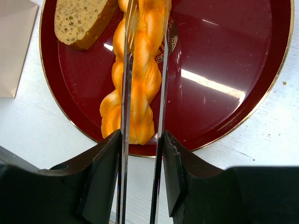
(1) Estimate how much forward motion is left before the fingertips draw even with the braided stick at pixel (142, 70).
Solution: ~9 centimetres.
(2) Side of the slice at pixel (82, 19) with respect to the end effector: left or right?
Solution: Left.
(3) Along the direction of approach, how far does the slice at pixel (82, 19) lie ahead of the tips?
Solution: ~16 centimetres.
